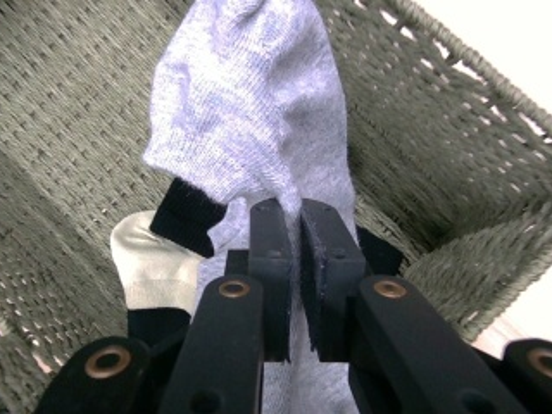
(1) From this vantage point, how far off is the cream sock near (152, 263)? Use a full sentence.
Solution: The camera sees the cream sock near (152, 263) at a depth of 24.2 cm.
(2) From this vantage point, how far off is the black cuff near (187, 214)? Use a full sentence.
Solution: The camera sees the black cuff near (187, 214) at a depth of 25.0 cm.
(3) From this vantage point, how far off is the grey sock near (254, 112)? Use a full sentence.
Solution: The camera sees the grey sock near (254, 112) at a depth of 10.4 cm.
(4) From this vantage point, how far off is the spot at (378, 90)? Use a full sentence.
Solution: The camera sees the spot at (378, 90) at a depth of 23.2 cm.
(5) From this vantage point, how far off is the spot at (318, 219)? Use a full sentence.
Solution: The camera sees the spot at (318, 219) at a depth of 9.7 cm.
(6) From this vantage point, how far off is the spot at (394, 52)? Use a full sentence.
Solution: The camera sees the spot at (394, 52) at a depth of 19.2 cm.
